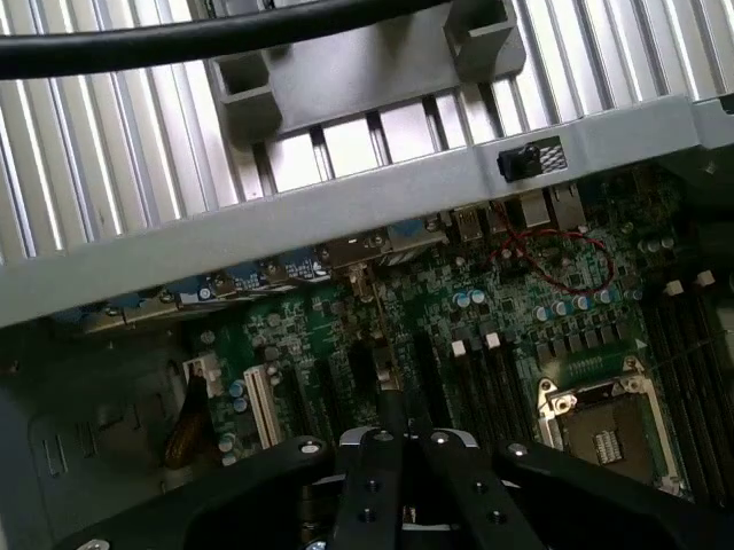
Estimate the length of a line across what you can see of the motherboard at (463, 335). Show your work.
Physical size: about 33.2 cm
Opposite edges: (188, 335), (719, 335)
Apparent size = 719 - 188 = 531 px
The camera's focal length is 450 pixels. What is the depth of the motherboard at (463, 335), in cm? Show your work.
Distance from the camera = focal length * physical size / apparent size = 450 * 33.2 / 531 = 28.1 cm
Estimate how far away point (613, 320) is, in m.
0.279
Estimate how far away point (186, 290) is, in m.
0.160
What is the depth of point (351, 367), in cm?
27.6
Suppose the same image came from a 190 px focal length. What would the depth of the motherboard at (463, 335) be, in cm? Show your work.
Distance from the camera = focal length * physical size / apparent size = 190 * 33.2 / 531 = 11.9 cm
